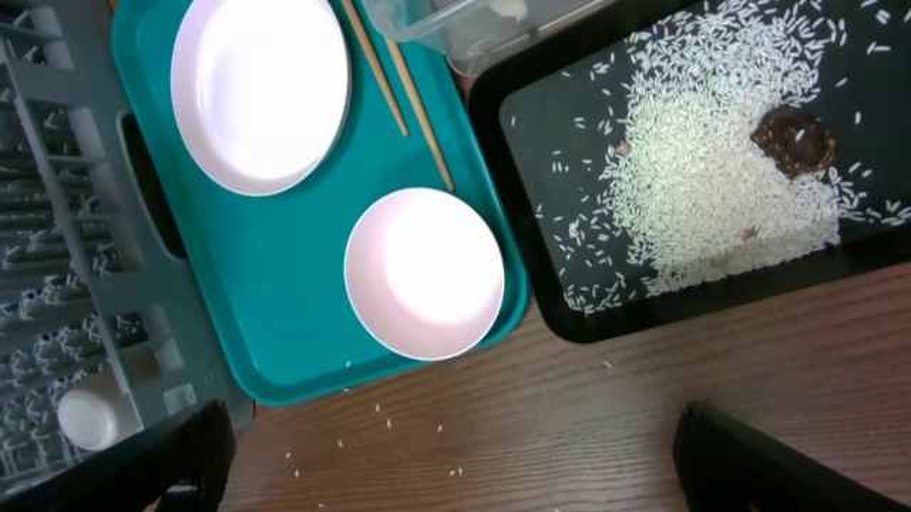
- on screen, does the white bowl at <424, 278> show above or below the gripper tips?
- above
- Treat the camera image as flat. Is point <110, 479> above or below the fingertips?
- below
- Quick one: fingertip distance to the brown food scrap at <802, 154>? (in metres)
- ~0.28 m
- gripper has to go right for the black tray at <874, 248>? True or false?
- true
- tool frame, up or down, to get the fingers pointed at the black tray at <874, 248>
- down
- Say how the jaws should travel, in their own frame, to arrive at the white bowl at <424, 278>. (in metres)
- 0.02 m left, 0.10 m down, 0.25 m forward
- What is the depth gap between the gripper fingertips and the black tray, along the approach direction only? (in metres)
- ~0.16 m
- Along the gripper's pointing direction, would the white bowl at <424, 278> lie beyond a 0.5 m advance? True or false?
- false
